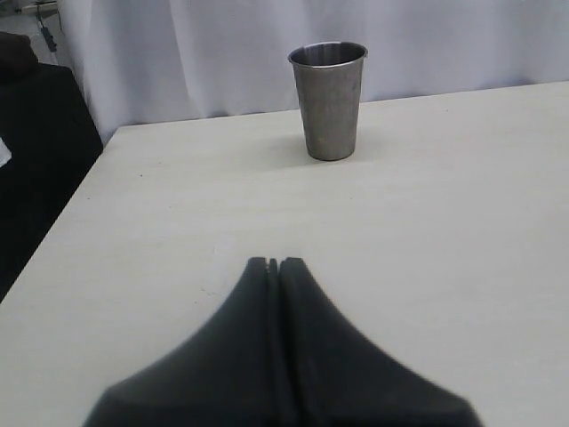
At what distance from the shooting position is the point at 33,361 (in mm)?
331

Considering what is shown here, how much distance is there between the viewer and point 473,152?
51.9 centimetres

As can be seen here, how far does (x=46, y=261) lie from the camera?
16.99 inches

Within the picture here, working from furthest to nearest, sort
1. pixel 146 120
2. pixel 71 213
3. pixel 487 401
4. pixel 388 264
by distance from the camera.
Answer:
pixel 146 120 → pixel 71 213 → pixel 388 264 → pixel 487 401

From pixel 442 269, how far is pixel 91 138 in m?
0.496

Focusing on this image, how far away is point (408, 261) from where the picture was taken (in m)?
0.377

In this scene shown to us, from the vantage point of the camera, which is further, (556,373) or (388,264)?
(388,264)

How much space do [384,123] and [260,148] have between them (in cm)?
17.8

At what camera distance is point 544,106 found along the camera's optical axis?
1.964 feet

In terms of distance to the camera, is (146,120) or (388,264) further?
(146,120)

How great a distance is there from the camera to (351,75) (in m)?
0.477

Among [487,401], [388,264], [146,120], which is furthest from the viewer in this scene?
[146,120]

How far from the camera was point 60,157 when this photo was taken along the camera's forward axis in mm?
568

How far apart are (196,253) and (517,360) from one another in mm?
274

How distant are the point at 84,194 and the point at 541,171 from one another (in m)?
0.520

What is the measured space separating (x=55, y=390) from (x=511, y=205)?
1.368 feet

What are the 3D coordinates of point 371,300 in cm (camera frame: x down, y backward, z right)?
(8.4, -34.5, 7.0)

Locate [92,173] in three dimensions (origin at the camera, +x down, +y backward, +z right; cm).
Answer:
(-2.7, -57.9, -25.1)

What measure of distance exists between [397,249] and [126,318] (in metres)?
0.237

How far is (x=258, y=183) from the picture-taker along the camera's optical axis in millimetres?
511

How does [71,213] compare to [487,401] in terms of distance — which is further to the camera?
[71,213]

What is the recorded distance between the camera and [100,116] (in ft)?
2.204

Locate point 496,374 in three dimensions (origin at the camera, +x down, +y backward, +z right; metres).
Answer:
(0.116, -0.283, 0.137)
